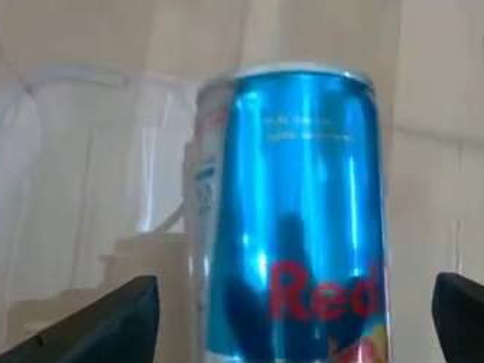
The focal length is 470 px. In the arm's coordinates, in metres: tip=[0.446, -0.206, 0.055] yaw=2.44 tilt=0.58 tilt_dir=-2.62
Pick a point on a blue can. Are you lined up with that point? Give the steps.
Blue can: at (292, 255)
Spot straight below the gripper: (300, 301)
Offset right in the picture ~ -0.006 m
Offset up in the picture ~ 0.009 m
Picture right, in the arm's axes = (cos(yaw), sin(yaw)) = (cos(2.44), sin(2.44)) = (-0.764, 0.645)
Picture up, in the arm's axes = (-sin(yaw), cos(yaw)) = (-0.645, -0.764)
Move = offset right * picture right + offset up * picture up = -0.006 * (-0.764, 0.645) + 0.009 * (-0.645, -0.764) = (-0.001, -0.011) m
Goal = tip + move = (0.446, -0.206) + (-0.001, -0.011) = (0.445, -0.217) m
Length of the move = sqrt((-0.001)**2 + (-0.011)**2) = 0.011 m
Lined up (within 0.02 m)? 0.011 < 0.02, so yes
